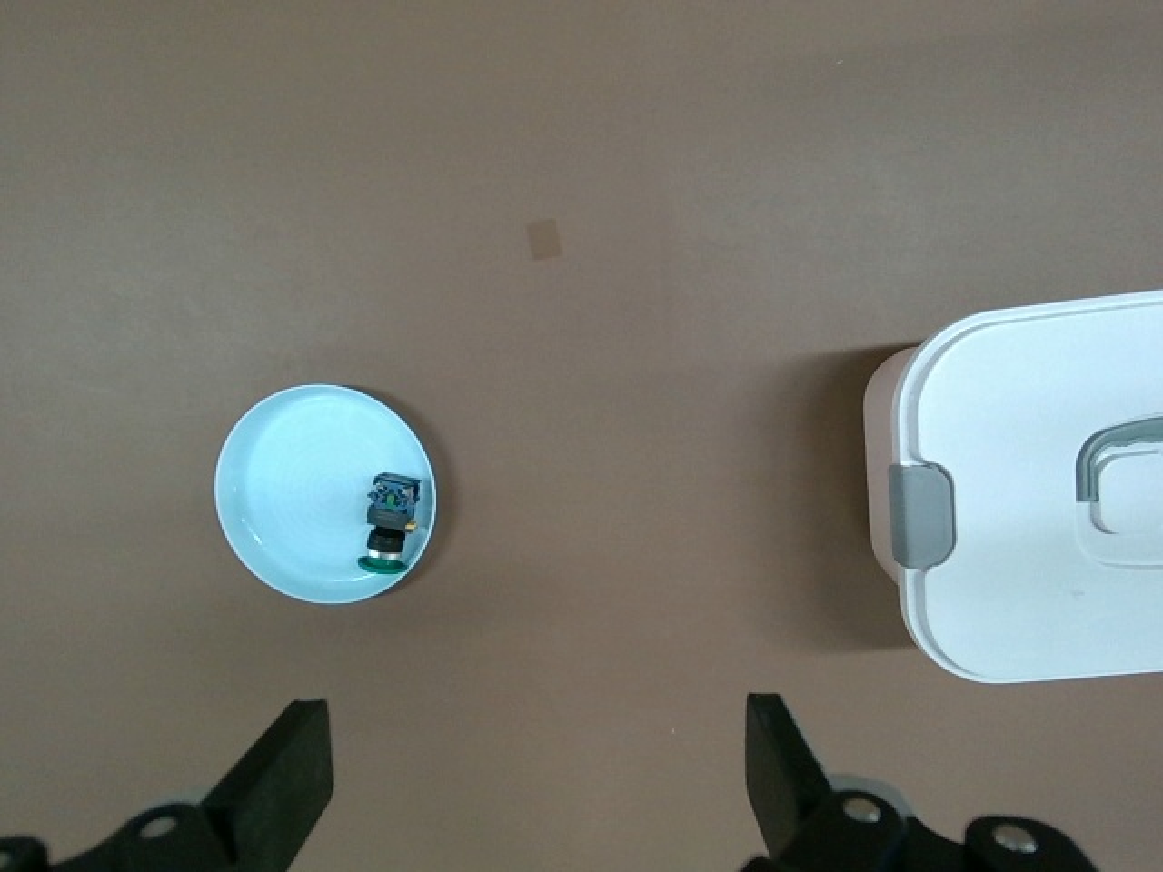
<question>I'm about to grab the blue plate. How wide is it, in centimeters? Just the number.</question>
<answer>18.7</answer>
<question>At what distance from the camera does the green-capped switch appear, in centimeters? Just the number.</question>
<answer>56.7</answer>
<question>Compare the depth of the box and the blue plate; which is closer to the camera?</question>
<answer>box</answer>
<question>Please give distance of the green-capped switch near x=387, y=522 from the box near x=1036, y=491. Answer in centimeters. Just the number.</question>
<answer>45.8</answer>
